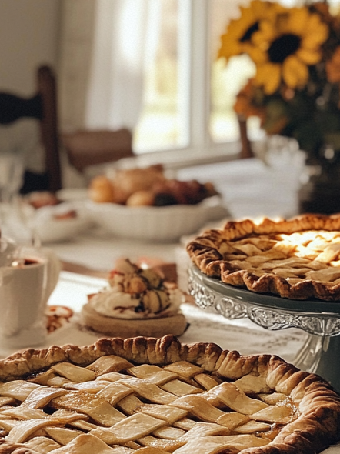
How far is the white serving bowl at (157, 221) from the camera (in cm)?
190.5
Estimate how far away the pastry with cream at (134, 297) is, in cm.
127.8
